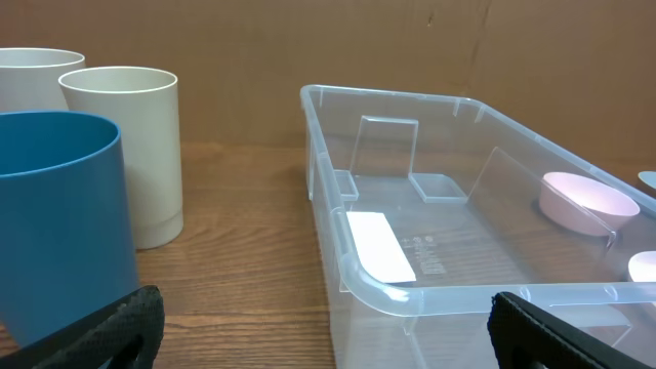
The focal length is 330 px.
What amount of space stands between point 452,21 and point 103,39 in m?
0.550

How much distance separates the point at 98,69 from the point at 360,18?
0.380 m

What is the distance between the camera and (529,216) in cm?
36.8

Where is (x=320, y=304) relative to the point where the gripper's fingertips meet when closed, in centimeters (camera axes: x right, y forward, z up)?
(-0.7, 21.3, -7.7)

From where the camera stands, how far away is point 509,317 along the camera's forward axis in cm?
8.5

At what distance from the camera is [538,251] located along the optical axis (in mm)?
353

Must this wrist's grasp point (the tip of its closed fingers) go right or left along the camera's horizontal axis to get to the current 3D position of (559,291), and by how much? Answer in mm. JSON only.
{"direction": "right", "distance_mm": 106}

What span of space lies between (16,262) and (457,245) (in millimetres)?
390

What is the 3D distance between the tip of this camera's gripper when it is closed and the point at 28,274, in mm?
190

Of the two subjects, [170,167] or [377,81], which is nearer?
[170,167]

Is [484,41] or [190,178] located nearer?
[190,178]

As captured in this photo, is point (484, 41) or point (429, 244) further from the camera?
point (484, 41)

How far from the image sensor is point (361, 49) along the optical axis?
1.817ft

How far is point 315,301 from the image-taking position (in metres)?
0.311

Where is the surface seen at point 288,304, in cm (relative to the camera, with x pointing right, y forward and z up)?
(-3.7, 30.4, -10.9)

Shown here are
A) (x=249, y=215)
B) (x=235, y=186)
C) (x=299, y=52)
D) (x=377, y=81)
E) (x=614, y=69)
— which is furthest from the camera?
(x=614, y=69)

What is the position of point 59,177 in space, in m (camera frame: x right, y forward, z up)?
(-0.139, 0.170, 0.004)

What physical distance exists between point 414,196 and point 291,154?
8.89 inches

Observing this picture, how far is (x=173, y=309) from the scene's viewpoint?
0.939 feet

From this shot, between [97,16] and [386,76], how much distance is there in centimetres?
45.1

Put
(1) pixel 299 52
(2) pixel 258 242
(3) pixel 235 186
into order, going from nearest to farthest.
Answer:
(2) pixel 258 242, (3) pixel 235 186, (1) pixel 299 52

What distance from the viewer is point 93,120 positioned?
22.9 centimetres

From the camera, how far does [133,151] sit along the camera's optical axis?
285 mm

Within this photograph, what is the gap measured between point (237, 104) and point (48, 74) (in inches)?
11.30

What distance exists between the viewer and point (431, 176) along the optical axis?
1.761 ft

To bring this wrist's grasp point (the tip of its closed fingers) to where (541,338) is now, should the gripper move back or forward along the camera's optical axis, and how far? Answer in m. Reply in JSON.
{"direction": "back", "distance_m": 0.022}

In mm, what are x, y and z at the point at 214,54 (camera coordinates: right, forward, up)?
(-181, 524, 207)
